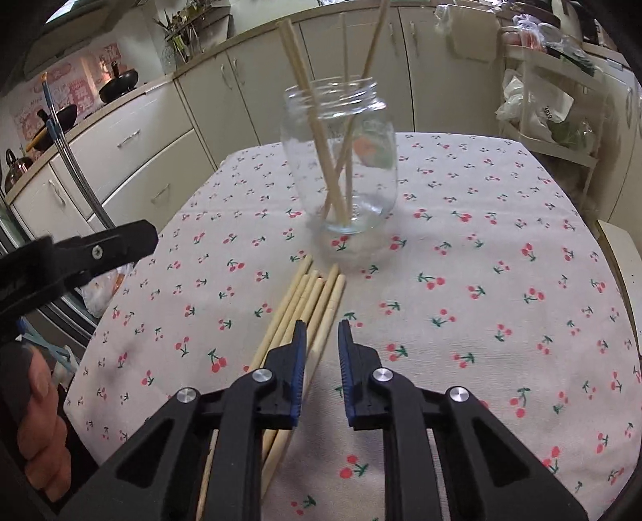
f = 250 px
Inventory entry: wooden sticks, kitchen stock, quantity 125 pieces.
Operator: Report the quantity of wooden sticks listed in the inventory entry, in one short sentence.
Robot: The entry lists 125 pieces of wooden sticks.
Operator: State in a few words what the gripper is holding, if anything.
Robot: Nothing, its jaws are open
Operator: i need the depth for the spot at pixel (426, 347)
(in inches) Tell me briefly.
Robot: Depth: 5.0 inches.
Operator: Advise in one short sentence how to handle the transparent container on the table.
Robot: Grip it gently around its sides and keep it upright, because it looks like breakable glass.
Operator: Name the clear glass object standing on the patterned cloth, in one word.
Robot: Jar
